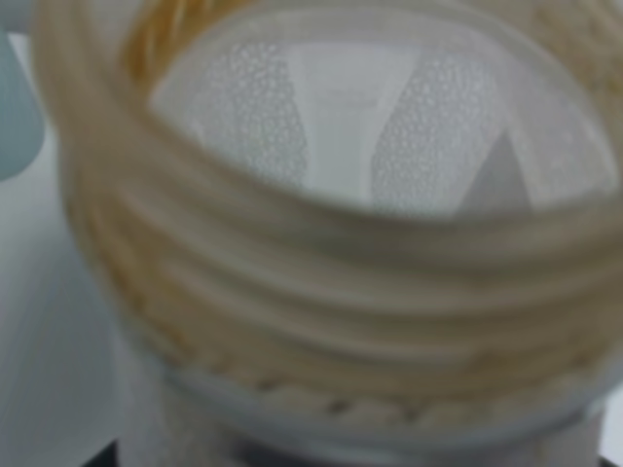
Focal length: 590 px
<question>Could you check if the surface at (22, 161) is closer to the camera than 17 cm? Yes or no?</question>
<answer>No</answer>
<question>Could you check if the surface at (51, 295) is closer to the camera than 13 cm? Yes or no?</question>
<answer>No</answer>
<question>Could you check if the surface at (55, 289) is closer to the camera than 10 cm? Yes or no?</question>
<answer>No</answer>
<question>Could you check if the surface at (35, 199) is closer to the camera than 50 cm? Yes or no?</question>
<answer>Yes</answer>
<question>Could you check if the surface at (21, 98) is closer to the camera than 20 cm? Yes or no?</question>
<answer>No</answer>
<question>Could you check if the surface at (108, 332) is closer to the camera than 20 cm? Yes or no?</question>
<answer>No</answer>
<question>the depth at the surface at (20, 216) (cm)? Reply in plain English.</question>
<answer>From where the picture was taken, the surface at (20, 216) is about 32.3 cm away.</answer>
